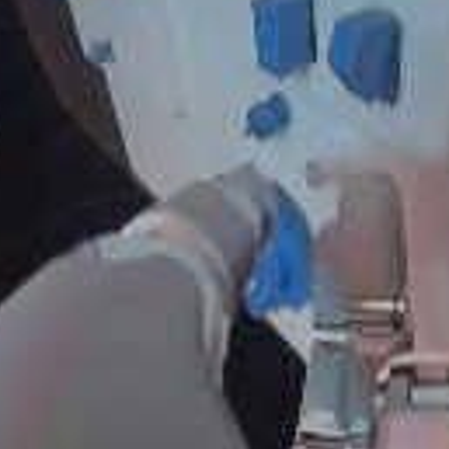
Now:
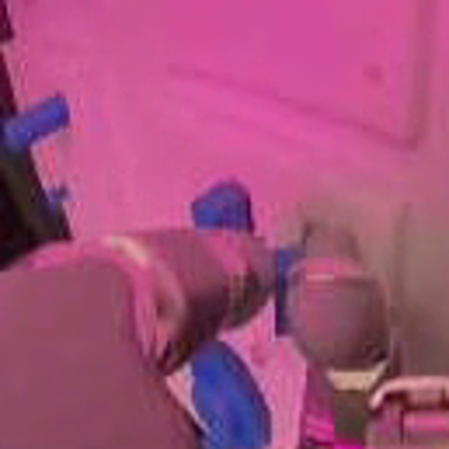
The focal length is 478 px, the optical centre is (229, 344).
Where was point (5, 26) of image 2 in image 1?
out of view
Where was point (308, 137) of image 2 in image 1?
out of view
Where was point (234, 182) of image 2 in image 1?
out of view
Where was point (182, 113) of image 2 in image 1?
out of view
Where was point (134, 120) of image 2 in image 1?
out of view
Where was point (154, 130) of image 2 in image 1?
out of view
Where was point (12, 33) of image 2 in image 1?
out of view
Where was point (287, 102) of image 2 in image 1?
out of view
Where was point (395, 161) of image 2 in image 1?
out of view
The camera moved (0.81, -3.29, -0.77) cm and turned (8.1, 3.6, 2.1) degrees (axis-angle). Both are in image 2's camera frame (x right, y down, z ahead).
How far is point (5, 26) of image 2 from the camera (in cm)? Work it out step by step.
Same point in image 1: out of view, so can't triangulate
Estimated depth: about 29.8 cm
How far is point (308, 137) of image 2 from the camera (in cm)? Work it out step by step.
Same point in image 1: out of view, so can't triangulate
Estimated depth: about 13.6 cm
